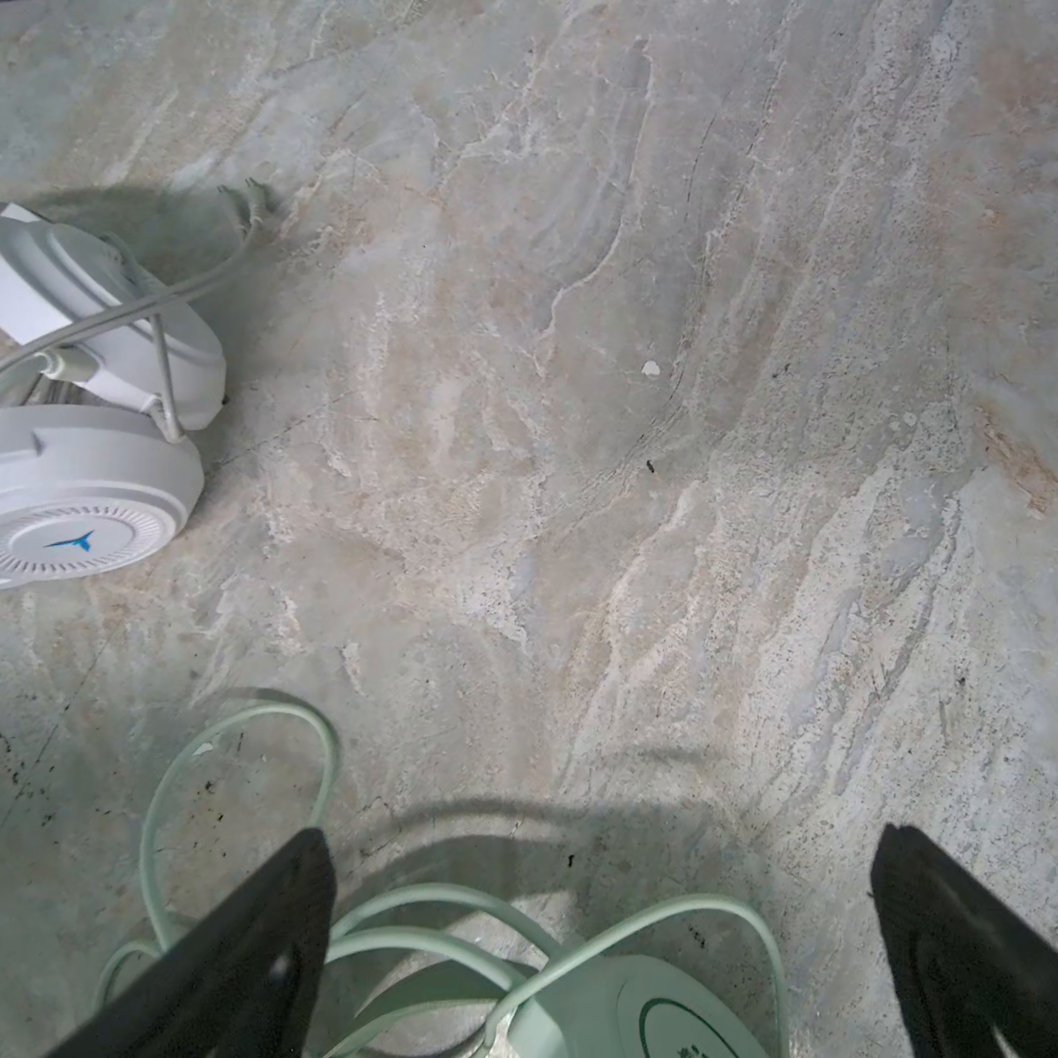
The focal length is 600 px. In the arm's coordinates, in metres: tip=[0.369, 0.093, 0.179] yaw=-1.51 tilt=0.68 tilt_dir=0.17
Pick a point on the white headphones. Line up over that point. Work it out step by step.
White headphones: pixel (23, 490)
Where the gripper would land: (630, 727)
Gap right in the picture ≈ -0.217 m
Gap up in the picture ≈ 0.086 m
Picture right, in the arm's axes = (cos(yaw), sin(yaw)) = (cos(-1.51), sin(-1.51)) = (0.061, -0.998)
Picture up, in the arm's axes = (-sin(yaw), cos(yaw)) = (0.998, 0.061)
Move = gap right · picture right + gap up · picture up = -0.217 · (0.061, -0.998) + 0.086 · (0.998, 0.061) = (0.073, 0.222) m
Target = tip + move = (0.369, 0.093) + (0.073, 0.222) = (0.442, 0.315) m
Length of the move = √(0.073² + 0.222²) = 0.234 m
Lined up to begin with (within 0.02 m)? 0.234 ≥ 0.02, so no
